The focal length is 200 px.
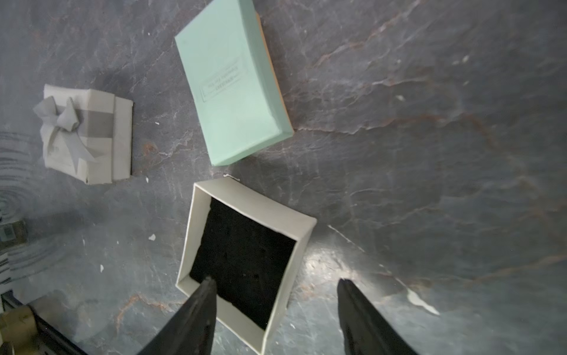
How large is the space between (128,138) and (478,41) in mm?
259

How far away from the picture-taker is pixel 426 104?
97mm

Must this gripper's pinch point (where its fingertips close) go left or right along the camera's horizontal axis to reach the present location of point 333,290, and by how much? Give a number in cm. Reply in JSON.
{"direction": "right", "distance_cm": 3.5}

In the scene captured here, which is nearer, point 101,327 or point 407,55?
point 407,55

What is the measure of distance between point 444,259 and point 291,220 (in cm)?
7.9

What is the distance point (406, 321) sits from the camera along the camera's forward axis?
11.0 centimetres

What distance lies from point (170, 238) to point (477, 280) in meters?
0.218

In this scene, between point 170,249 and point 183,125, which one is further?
point 170,249

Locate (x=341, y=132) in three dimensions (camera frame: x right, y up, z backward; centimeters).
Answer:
(3.7, 2.4, -11.5)

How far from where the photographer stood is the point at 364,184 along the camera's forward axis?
0.369ft

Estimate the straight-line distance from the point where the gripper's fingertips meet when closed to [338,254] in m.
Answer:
0.046

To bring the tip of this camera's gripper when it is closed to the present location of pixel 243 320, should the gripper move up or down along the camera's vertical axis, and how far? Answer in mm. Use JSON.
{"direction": "down", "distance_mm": 34}

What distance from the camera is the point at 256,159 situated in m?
0.140

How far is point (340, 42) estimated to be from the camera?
0.364 ft

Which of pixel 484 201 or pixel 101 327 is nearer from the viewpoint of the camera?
pixel 484 201

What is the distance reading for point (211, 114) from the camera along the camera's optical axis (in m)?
0.117

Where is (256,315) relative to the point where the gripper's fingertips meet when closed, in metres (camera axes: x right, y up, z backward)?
(-0.014, -0.031, -0.030)

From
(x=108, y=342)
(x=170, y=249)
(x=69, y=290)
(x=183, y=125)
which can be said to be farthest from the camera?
(x=69, y=290)

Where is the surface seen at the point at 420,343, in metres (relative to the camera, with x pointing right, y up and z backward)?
(0.078, -0.085, -0.108)

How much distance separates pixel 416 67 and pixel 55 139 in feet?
0.912

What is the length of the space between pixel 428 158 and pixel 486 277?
0.192ft

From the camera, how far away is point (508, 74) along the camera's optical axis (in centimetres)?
8.5

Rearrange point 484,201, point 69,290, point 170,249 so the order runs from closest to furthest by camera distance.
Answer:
point 484,201 → point 170,249 → point 69,290

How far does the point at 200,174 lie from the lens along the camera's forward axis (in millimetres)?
164

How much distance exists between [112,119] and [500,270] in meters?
0.279

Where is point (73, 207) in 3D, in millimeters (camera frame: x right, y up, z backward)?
(-274, -38, -264)

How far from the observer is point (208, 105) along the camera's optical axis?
11.7 centimetres
